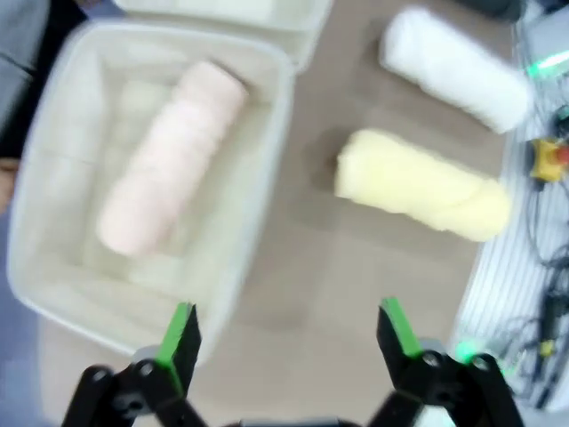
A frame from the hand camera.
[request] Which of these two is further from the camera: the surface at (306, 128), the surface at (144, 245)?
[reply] The surface at (306, 128).
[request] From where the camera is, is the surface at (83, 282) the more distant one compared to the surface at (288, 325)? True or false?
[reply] False.
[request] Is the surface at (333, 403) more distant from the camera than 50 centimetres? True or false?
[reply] False.
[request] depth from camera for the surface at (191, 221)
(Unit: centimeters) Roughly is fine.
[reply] ~37 centimetres.
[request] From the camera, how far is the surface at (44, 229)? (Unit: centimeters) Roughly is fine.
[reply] ~28 centimetres.
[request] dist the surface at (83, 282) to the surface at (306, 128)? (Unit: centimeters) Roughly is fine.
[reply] ~32 centimetres.
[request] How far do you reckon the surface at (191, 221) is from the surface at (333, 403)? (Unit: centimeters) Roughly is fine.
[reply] ~31 centimetres.
